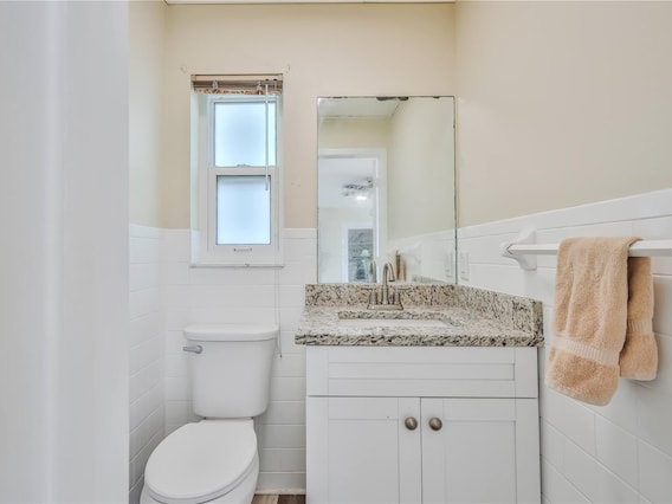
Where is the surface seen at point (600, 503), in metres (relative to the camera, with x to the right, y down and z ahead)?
(0.65, 0.61, 0.86)

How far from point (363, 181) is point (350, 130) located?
0.85 feet

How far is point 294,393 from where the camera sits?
171 cm

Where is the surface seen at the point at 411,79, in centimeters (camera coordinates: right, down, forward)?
(37, -85, 175)

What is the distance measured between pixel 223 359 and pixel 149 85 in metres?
1.26

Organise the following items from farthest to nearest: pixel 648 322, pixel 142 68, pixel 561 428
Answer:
1. pixel 142 68
2. pixel 561 428
3. pixel 648 322

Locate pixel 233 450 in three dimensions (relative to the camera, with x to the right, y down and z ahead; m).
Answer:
(-0.36, 0.70, 1.25)

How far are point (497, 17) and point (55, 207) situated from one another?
1570 millimetres

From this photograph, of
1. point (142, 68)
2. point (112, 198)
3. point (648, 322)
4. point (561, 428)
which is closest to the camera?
point (112, 198)

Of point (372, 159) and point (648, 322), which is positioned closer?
point (648, 322)

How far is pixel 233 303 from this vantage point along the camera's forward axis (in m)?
1.73

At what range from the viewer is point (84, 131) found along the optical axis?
0.79 feet

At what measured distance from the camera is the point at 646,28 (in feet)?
2.35

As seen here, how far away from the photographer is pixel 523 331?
1118 millimetres

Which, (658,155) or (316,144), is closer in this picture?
(658,155)

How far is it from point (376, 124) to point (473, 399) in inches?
51.2

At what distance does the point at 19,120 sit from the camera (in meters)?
0.22

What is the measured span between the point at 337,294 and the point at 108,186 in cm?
150

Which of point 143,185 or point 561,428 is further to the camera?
point 143,185

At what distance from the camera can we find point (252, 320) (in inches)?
68.0

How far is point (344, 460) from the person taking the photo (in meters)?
1.10

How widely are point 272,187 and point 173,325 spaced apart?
83 cm

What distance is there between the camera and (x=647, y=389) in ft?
2.37
